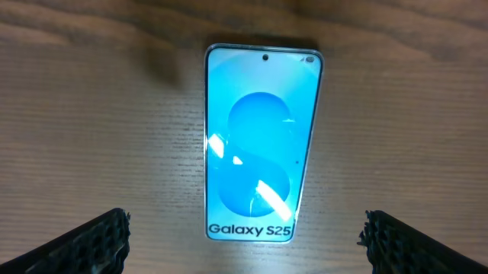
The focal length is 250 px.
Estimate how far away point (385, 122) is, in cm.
17.1
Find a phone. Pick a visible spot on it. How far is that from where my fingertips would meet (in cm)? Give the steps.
Where the fingertips would meet: pixel (243, 224), depth ≈ 9.5 cm
Phone: pixel (263, 78), depth ≈ 14.6 cm
Forward = object depth - fingertip depth = 14.6 - 9.5 = 5.1 cm
Right of the fingertips ≈ 1.1 cm
Down from the fingertips ≈ -6.8 cm
Distance = √(forward² + right² + down²) = √(5.1² + 1.1² + (-6.8)²) = 8.6 cm
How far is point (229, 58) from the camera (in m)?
0.142
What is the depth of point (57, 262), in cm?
6.3
